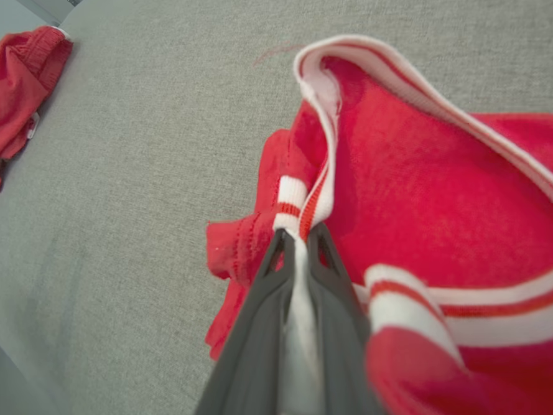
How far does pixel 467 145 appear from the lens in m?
0.11

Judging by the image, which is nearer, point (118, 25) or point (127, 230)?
point (127, 230)

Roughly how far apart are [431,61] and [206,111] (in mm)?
140

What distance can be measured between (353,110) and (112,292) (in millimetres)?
193

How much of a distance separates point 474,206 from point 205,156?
5.94 inches

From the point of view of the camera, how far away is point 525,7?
0.432 feet

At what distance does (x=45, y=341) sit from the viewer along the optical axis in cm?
24.7

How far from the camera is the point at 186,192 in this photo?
0.20m

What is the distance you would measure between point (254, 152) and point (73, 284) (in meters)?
0.18

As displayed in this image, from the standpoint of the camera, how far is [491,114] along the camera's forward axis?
115 mm

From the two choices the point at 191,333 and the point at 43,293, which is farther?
the point at 43,293

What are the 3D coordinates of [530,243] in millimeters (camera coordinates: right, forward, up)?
(86, 98, -12)

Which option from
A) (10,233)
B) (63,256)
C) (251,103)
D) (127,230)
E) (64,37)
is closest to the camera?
(251,103)

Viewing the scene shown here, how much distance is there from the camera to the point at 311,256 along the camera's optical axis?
84 mm

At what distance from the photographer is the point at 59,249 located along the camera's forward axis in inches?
10.13

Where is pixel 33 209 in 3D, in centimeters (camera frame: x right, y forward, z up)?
(-23.6, 30.0, -0.2)

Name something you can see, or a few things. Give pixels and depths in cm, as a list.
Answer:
- red cloth (438, 195): 11.6 cm

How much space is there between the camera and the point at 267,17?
21.4 centimetres
